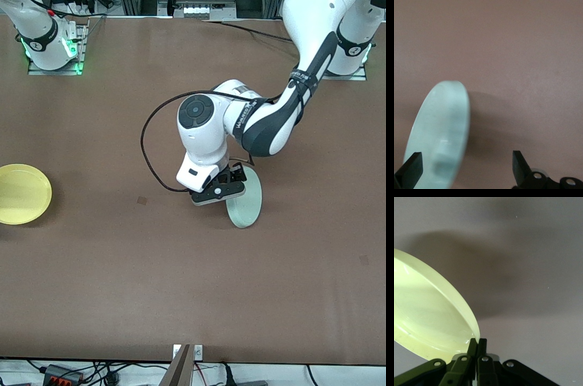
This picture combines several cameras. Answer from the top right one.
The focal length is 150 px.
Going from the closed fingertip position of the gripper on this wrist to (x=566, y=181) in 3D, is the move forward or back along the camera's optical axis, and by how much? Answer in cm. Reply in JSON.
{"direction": "back", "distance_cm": 6.4}

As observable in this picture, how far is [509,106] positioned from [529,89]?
0.159 ft

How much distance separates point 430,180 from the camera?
0.166 meters

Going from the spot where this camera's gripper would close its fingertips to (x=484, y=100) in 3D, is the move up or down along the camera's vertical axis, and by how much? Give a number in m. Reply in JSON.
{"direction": "up", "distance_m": 0.052}

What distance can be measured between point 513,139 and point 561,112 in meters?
0.101

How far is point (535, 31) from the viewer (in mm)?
296

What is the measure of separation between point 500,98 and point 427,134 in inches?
5.69

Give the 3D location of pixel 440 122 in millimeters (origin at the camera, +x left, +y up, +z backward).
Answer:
(63, -36, -195)

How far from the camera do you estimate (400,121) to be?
0.309 metres

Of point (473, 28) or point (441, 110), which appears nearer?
point (441, 110)

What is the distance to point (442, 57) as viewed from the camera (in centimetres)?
30.7

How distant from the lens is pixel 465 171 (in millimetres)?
292

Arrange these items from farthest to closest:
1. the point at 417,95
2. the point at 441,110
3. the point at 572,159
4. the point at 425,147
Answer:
the point at 417,95
the point at 572,159
the point at 425,147
the point at 441,110

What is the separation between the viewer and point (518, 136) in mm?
289

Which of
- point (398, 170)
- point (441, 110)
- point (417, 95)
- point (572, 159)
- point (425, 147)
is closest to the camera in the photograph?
point (398, 170)

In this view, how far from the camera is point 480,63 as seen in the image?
30.1 cm

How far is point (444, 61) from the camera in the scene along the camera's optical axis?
0.306 m

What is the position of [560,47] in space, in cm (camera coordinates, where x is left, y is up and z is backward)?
(-13.3, 8.6, -29.2)

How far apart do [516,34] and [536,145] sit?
0.212 metres

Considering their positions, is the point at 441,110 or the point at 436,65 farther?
the point at 436,65

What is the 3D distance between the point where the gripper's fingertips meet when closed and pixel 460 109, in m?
0.050

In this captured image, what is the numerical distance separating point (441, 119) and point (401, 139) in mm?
182

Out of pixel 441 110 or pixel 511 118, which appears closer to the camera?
pixel 441 110

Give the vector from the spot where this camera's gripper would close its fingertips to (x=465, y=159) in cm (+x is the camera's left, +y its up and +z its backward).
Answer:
(2.3, -6.3, -13.1)

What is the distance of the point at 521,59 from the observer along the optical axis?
0.969 feet

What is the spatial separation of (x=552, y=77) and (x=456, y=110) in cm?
20.0

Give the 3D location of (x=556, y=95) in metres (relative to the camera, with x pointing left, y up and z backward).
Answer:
(-0.124, -0.002, -0.288)
